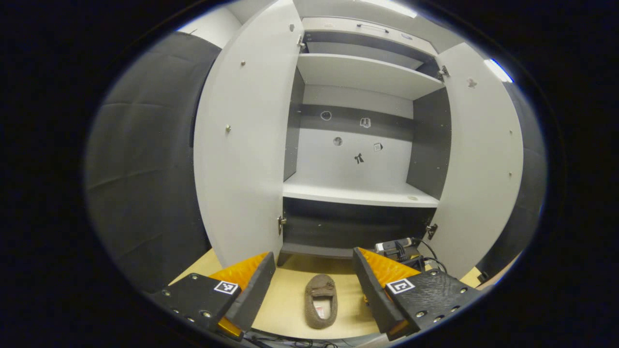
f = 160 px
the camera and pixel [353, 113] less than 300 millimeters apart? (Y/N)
N
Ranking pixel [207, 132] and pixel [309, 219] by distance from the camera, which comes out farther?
pixel [309, 219]
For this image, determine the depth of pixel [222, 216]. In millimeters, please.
151 millimeters
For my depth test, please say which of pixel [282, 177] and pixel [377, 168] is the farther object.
pixel [377, 168]
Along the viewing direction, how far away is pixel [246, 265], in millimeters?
104 millimeters
